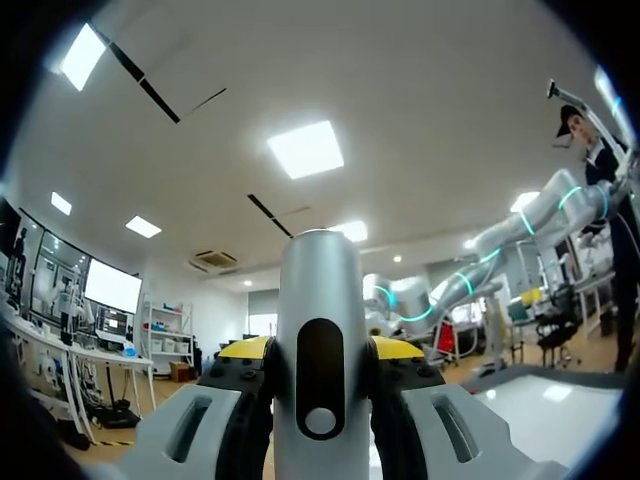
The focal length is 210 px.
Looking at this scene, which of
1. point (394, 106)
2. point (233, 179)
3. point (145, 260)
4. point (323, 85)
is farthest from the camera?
point (145, 260)

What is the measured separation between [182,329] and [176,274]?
126.7 centimetres

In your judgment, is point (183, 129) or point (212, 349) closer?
point (183, 129)

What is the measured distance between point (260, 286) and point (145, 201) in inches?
147.72

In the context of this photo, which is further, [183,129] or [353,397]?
[183,129]

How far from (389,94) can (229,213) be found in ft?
7.878

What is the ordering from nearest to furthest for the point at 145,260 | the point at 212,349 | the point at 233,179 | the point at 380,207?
the point at 233,179 → the point at 380,207 → the point at 145,260 → the point at 212,349

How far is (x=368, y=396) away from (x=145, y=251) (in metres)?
4.893

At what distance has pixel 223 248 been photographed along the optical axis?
11.605 feet

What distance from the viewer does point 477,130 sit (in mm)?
1583

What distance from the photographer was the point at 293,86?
128.1 cm

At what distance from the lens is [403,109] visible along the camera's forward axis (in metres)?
1.502

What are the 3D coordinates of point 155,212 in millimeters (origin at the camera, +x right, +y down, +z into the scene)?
(-2470, -514, 2324)

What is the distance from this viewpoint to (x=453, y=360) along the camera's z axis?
11.102ft

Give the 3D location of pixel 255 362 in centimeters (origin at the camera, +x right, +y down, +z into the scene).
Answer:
(-2.9, 4.7, 7.5)

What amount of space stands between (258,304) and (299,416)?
6.039 m

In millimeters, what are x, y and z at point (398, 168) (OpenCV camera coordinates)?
(841, -908, 2205)

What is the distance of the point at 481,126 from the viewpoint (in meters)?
1.519

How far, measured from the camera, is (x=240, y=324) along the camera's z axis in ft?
17.545

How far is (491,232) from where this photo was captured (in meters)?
0.564

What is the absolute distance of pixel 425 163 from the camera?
83.20 inches

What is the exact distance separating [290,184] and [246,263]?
8.318ft

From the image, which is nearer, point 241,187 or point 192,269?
point 241,187
